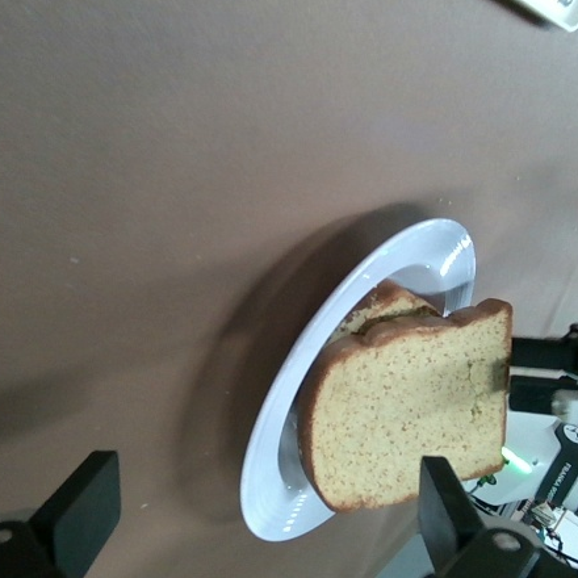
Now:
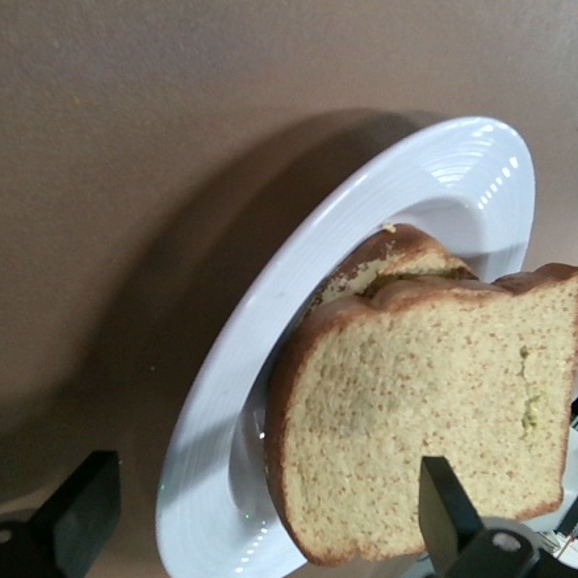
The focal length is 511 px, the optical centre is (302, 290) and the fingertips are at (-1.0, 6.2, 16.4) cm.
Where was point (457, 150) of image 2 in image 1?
[417, 242]
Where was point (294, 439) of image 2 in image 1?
[318, 431]
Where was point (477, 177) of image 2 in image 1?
[433, 251]
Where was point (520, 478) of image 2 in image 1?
[472, 449]
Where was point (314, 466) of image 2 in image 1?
[331, 448]
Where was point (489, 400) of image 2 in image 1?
[446, 397]
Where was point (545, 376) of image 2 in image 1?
[486, 378]
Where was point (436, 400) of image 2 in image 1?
[409, 400]
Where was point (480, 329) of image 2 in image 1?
[436, 351]
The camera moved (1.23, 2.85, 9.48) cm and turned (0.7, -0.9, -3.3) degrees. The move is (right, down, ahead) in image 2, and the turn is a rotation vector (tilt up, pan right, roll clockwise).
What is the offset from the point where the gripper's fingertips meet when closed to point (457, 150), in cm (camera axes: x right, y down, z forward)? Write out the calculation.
In image 1: (417, 242)
Lens distortion: small
With the camera's turn undone = (417, 242) rotated by (-0.7, 0.9, 3.3) degrees = (428, 255)
Parallax in y = 255 − 150 = 105 px
Pixels from centre = 255 − 290 = -35 px
Depth = (focal length × move down − pixels from centre × move ahead) ÷ parallax = (511 × 2.85 − (-35) × 9.48) ÷ 105 = (1456.35 − (-331.8)) ÷ 105 = 1788.15 ÷ 105 = 17.0 cm
Right of the camera = (x − centre x) × depth ÷ focal length = (457 − 302) × 17.0 ÷ 511 = 5.2 cm
Down from the camera = (y − centre y) × depth ÷ focal length = (150 − 290) × 17.0 ÷ 511 = -4.7 cm
From the fingertips = (right, down, depth) − fingertips = (5.2, -4.7, 17.0) − (-1.0, 6.2, 16.4) = (6.2, -10.9, 0.6) cm
Would the fingertips close on that exact spot? no
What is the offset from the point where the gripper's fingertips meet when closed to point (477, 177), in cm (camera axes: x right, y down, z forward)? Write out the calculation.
In image 1: (433, 251)
Lens distortion: small
With the camera's turn undone = (433, 251) rotated by (-0.7, 0.9, 3.3) degrees = (443, 265)
Parallax in y = 265 − 177 = 88 px
Pixels from centre = 265 − 290 = -25 px
Depth = (focal length × move down − pixels from centre × move ahead) ÷ parallax = (511 × 2.85 − (-25) × 9.48) ÷ 88 = (1456.35 − (-237)) ÷ 88 = 1693.35 ÷ 88 = 19.2 cm
Right of the camera = (x − centre x) × depth ÷ focal length = (477 − 302) × 19.2 ÷ 511 = 6.6 cm
Down from the camera = (y − centre y) × depth ÷ focal length = (177 − 290) × 19.2 ÷ 511 = -4.2 cm
From the fingertips = (right, down, depth) − fingertips = (6.6, -4.2, 19.2) − (-1.0, 6.2, 16.4) = (7.6, -10.4, 2.8) cm
Would the fingertips close on that exact spot? no
